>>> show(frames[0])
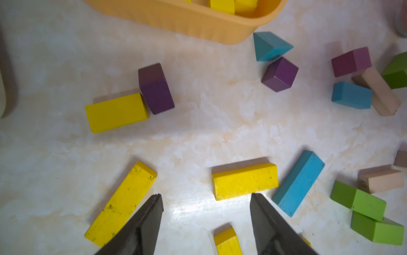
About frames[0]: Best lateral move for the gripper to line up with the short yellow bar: left.
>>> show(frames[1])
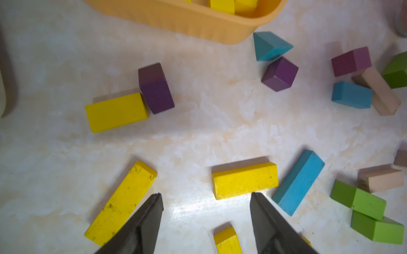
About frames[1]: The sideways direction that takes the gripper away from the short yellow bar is right.
